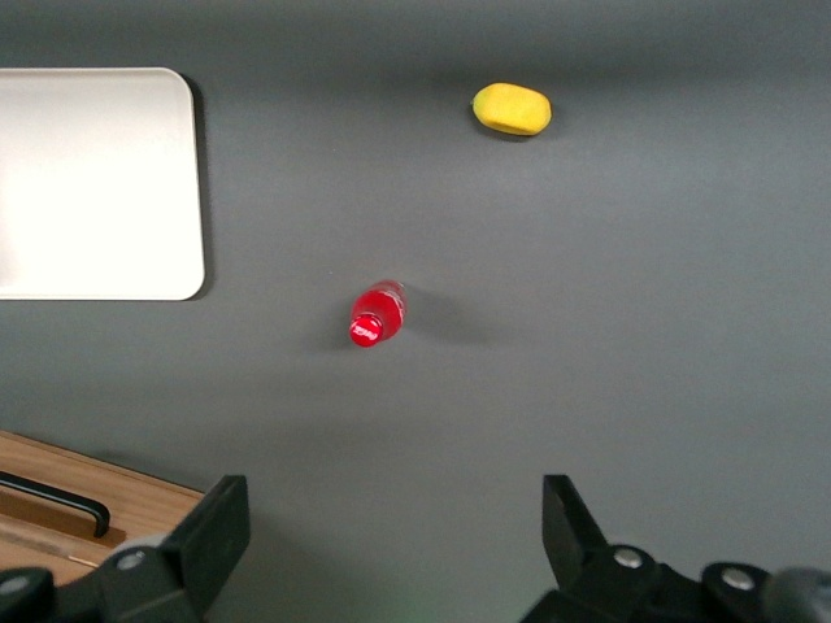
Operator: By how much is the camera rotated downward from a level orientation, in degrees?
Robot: 80
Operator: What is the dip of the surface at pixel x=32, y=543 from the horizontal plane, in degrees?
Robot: 12
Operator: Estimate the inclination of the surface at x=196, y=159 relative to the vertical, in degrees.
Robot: 90
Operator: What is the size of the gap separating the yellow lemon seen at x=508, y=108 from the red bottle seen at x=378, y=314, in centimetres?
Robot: 20
